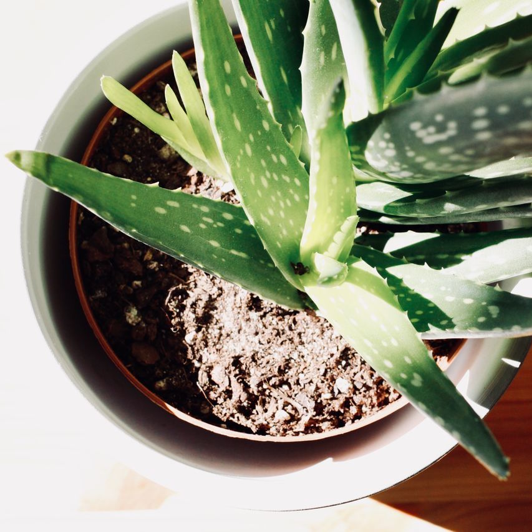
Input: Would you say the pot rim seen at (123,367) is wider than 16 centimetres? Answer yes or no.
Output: No
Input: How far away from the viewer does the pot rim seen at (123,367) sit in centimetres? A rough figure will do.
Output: 29
